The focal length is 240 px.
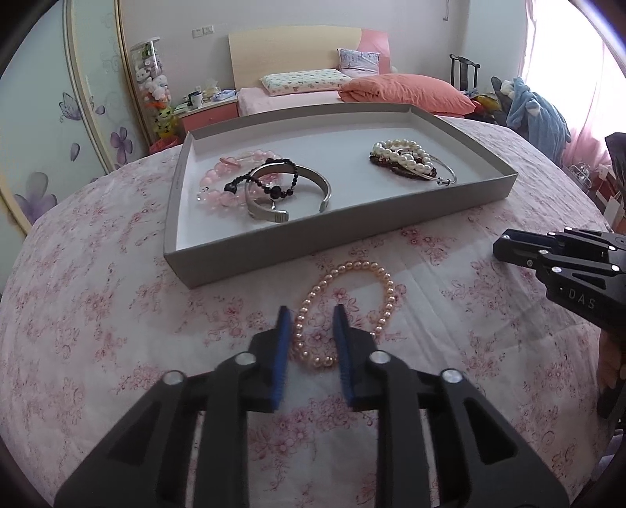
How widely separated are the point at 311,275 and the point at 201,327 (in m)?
0.07

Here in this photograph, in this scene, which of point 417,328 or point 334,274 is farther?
point 334,274

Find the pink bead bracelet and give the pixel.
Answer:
(344,313)

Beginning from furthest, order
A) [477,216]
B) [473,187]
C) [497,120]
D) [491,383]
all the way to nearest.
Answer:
1. [497,120]
2. [477,216]
3. [473,187]
4. [491,383]

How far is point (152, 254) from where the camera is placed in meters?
0.16

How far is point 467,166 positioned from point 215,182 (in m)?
0.28

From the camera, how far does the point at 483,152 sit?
213 millimetres

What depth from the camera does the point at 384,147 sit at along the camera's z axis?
240 mm

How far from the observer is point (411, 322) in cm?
12.4

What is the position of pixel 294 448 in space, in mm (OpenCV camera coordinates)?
(-8, 89, 84)

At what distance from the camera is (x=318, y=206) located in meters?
0.18

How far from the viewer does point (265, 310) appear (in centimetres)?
13.1

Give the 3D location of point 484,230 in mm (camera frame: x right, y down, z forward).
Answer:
(149, -21, 169)

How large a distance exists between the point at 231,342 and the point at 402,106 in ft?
1.22

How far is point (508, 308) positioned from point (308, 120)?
29.5cm

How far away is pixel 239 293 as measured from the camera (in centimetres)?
13.8

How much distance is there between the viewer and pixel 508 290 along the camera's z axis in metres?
0.13

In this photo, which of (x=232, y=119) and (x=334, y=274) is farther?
(x=232, y=119)
